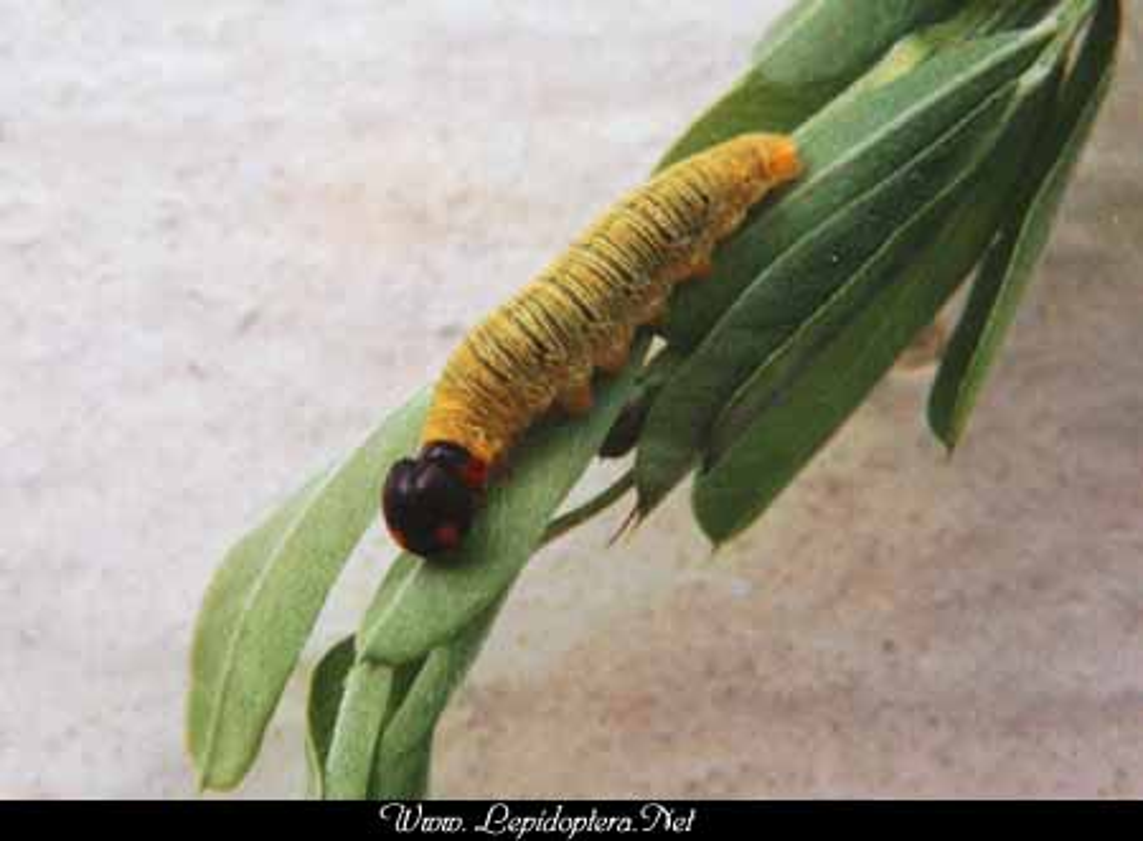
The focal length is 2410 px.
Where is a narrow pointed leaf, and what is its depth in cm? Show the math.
Position in the image: (824, 242)
Edges: (636, 481), (1022, 34)
Size in pixels = √((1022 - 636)² + (481 - 34)²) = 591 px
Real size ≈ 4.0 cm
Depth = focal length × real size / size in pixels = 2410 × 4.0 / 591 = 16.3 cm
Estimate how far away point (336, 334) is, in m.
0.215
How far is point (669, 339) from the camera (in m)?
0.168
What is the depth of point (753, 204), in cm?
17.0
